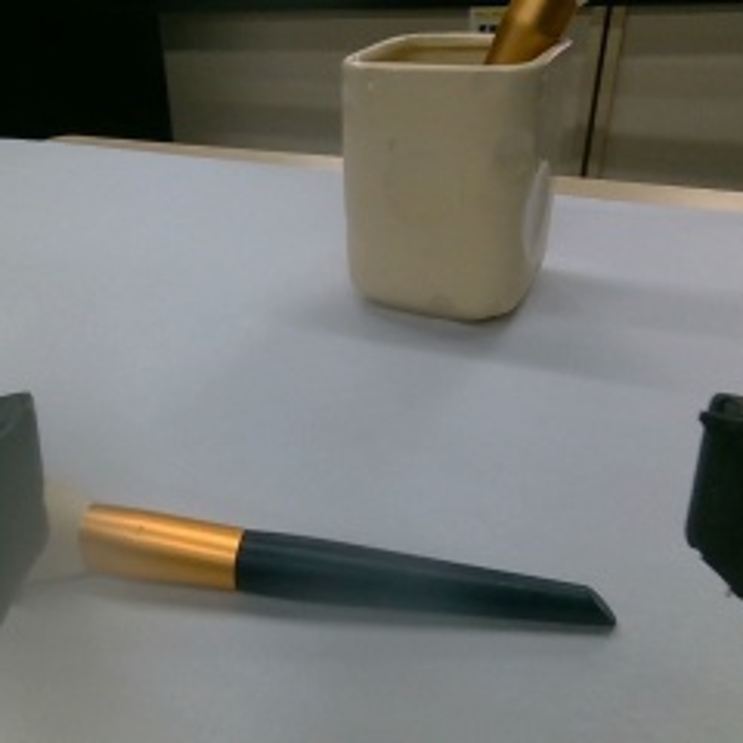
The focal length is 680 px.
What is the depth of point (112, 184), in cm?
51.5
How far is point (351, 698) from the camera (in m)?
0.162
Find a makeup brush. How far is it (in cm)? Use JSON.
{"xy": [131, 543], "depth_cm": 18.8}
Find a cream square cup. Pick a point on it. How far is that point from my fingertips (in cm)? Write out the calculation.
Where the fingertips would meet: at (358, 409), depth: about 11.2 cm
Cream square cup: at (450, 116), depth: about 25.2 cm
Ahead = object depth - fingertip depth = 25.2 - 11.2 = 14.0 cm
Right of the fingertips: about 4.6 cm
Down from the fingertips: about -10.2 cm
Straight-line distance = sqrt(ahead^2 + right^2 + down^2) = sqrt(14.0^2 + 4.6^2 + (-10.2)^2) = 17.9 cm
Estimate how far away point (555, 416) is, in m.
0.244
